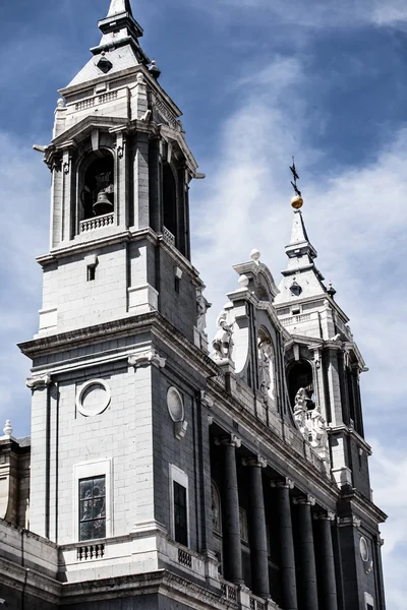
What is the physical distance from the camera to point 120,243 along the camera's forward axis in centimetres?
4216

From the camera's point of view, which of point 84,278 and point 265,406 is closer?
point 84,278

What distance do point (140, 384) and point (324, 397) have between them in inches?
904

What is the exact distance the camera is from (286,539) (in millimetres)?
49969

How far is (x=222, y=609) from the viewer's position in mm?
40281

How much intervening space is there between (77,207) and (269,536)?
708 inches

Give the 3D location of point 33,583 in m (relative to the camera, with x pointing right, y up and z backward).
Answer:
(-5.05, -8.24, -36.00)

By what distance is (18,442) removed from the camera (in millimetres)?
47031

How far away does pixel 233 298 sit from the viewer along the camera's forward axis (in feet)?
169

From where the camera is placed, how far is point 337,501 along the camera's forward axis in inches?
2267

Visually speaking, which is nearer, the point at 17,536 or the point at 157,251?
the point at 17,536

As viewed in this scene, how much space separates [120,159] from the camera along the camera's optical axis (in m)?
43.7

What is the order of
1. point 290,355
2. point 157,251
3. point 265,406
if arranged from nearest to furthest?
point 157,251, point 265,406, point 290,355

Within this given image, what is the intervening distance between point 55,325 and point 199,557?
9.26m

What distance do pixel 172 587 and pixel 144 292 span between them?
986cm

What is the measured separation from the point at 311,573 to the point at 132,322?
57.5 ft

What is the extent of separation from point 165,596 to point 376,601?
24446mm

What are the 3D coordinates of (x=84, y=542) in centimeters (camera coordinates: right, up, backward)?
(-370, -742, -3794)

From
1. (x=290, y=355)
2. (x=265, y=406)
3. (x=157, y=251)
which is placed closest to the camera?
(x=157, y=251)

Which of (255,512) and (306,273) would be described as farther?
(306,273)

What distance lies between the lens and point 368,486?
6172cm

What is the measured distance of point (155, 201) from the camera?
43438mm

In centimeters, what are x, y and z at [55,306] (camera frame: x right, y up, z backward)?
(-515, -5, -4225)
